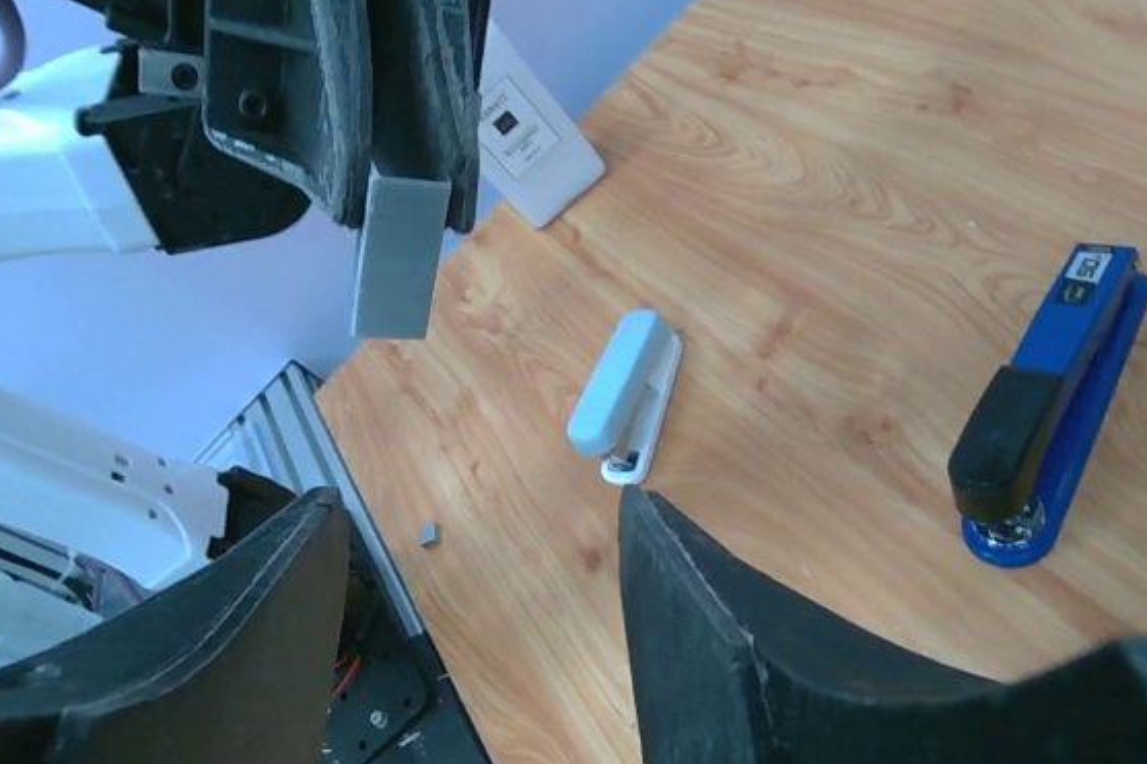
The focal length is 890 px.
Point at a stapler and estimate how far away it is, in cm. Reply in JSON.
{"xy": [1026, 441], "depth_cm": 34.9}
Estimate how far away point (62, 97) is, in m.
0.298
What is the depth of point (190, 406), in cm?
83.2
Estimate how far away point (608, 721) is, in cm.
46.4
